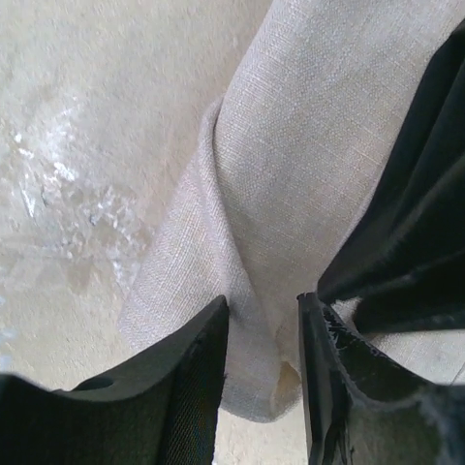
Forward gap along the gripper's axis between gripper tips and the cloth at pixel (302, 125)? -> 0.057 meters
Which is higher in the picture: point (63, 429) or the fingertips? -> the fingertips
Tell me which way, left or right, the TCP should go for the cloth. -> right
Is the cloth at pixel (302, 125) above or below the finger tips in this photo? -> above
